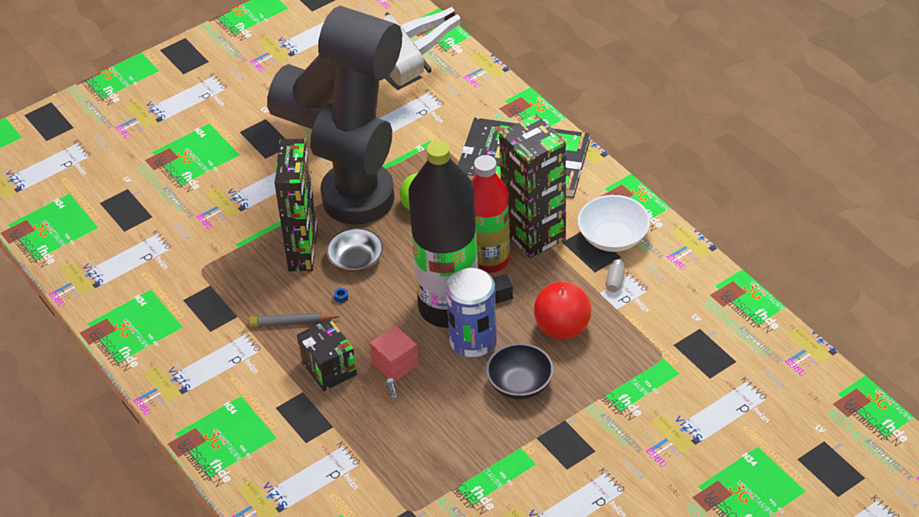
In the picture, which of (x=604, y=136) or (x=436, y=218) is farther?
(x=604, y=136)

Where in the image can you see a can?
[472,312]

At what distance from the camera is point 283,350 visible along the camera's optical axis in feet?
8.660

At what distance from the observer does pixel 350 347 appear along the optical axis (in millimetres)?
2560

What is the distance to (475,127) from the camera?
9.533ft

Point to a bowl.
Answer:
(613, 222)

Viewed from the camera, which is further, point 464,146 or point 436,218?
point 464,146

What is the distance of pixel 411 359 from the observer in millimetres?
2590

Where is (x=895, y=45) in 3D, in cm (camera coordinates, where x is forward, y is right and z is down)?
(405.8, 94.4, -46.1)

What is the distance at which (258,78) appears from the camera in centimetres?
302.9

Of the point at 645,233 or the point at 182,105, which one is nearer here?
the point at 645,233

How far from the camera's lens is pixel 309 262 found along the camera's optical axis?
272.4 centimetres

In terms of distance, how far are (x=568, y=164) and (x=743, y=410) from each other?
51.4 cm

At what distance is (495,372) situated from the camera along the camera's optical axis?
2.582 m

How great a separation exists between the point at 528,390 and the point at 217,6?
1.939 metres

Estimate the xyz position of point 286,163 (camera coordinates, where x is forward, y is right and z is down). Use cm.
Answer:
(262.9, -24.3, -13.3)

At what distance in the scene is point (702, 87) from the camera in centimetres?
399.2

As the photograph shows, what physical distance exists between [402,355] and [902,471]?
684 mm

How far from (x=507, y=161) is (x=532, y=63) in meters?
1.445
